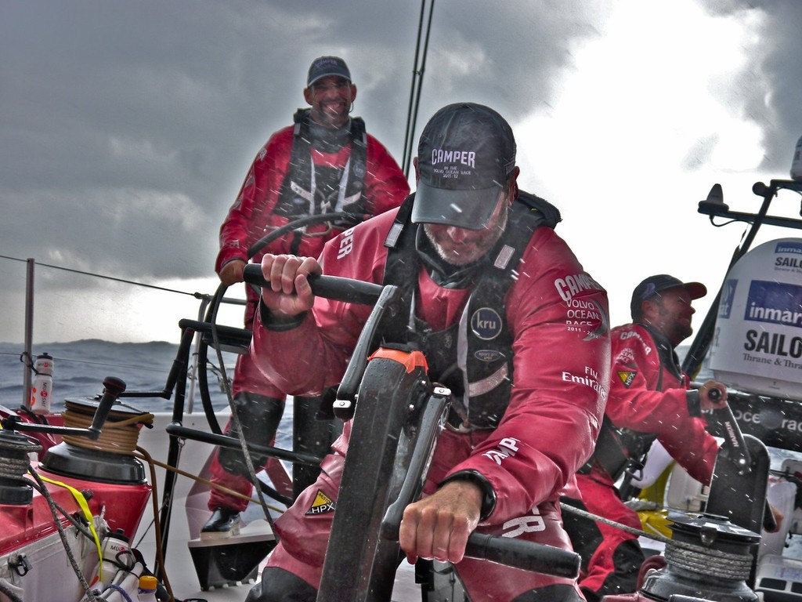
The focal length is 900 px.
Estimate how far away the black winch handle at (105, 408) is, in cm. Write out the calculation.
Edge pixels: (121, 379), (88, 437)
Actual span ≈ 17.5 cm
Span in the image = √((121 − 88)² + (437 − 379)²) = 67 px
Depth = focal length × actual span ÷ span in the image = 900 × 17.5 ÷ 67 = 235.1 cm
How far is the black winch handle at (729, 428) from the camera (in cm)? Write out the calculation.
Edge pixels: (715, 387), (745, 471)
Actual span ≈ 25.0 cm
Span in the image = √((745 − 715)² + (471 − 387)²) = 89 px
Depth = focal length × actual span ÷ span in the image = 900 × 25.0 ÷ 89 = 252.8 cm
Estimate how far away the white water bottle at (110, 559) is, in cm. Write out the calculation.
Edge pixels: (110, 531), (99, 593)
Actual span ≈ 17.3 cm
Span in the image = √((110 − 99)² + (593 − 531)²) = 63 px
Depth = focal length × actual span ÷ span in the image = 900 × 17.3 ÷ 63 = 247.1 cm
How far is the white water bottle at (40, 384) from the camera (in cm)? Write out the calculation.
Edge pixels: (44, 352), (39, 415)
Actual span ≈ 28.9 cm
Span in the image = √((44 − 39)² + (415 − 352)²) = 63 px
Depth = focal length × actual span ÷ span in the image = 900 × 28.9 ÷ 63 = 412.9 cm
